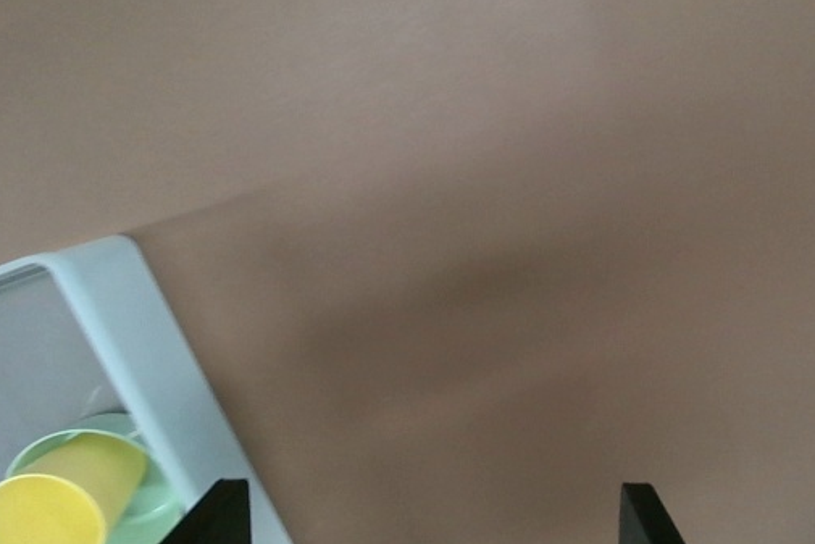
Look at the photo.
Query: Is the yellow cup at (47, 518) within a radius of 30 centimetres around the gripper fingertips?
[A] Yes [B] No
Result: [B] No
